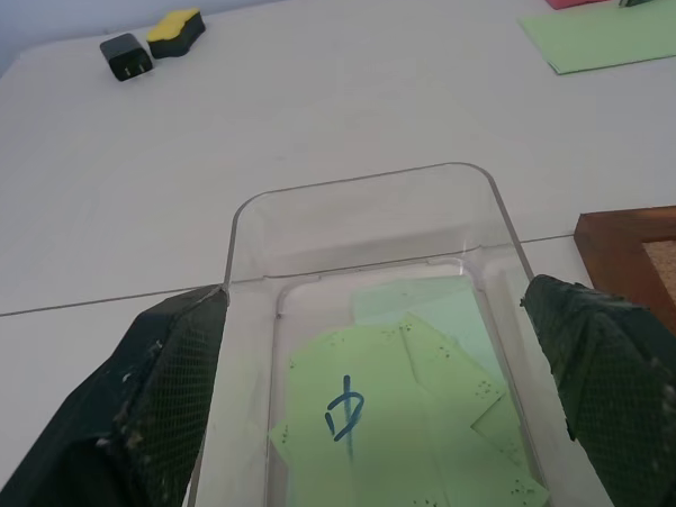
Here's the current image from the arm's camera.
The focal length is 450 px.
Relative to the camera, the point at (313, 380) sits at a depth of 17.8cm.
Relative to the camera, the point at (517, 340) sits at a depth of 18.0cm.
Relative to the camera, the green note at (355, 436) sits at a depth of 15.9cm.
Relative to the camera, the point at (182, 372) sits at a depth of 7.2cm.
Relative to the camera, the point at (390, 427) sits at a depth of 15.8cm.
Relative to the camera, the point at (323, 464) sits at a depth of 15.5cm.
